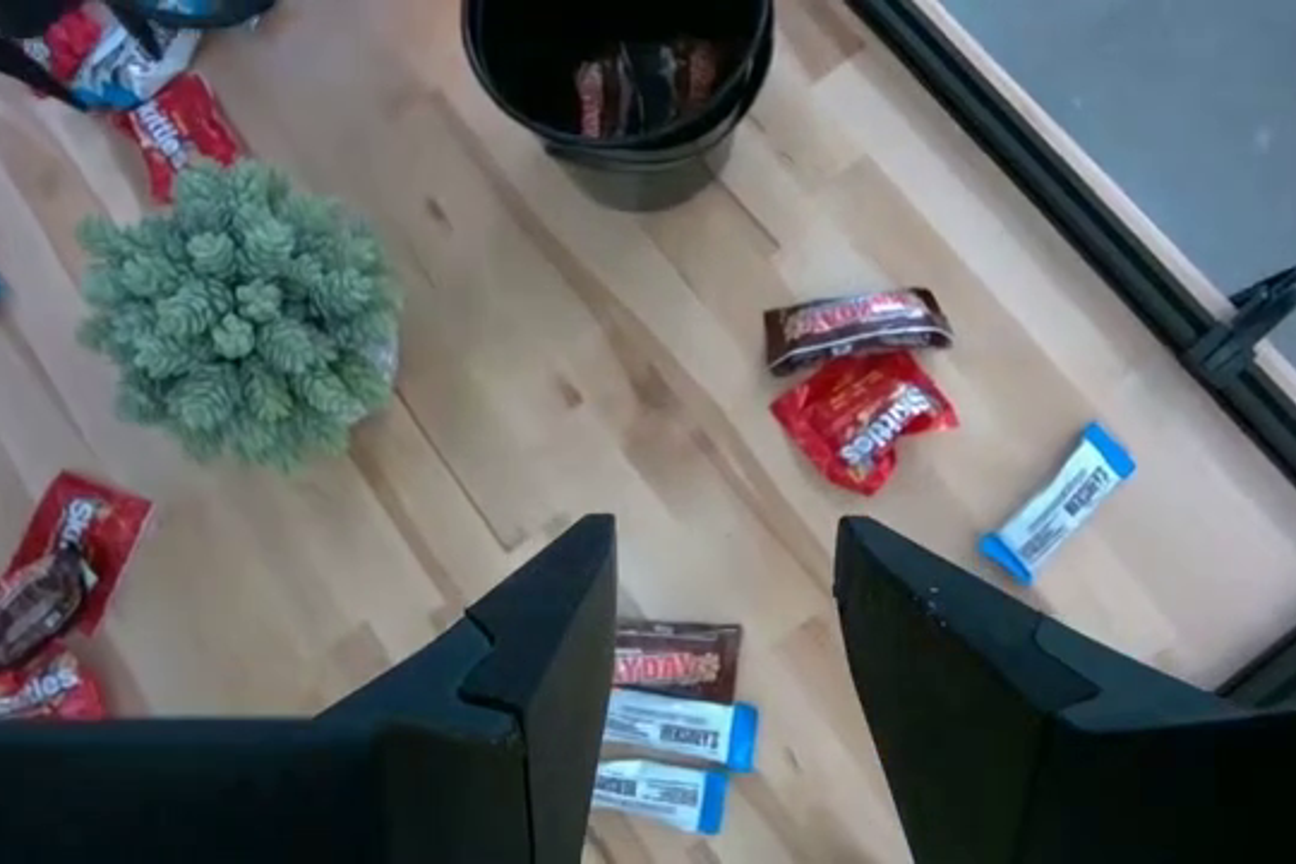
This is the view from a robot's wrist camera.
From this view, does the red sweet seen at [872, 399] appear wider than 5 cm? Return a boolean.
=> true
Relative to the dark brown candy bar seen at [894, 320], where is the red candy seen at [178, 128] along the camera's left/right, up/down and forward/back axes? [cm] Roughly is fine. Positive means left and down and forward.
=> +43, -13, +7
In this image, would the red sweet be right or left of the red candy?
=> right
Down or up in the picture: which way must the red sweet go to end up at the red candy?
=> up
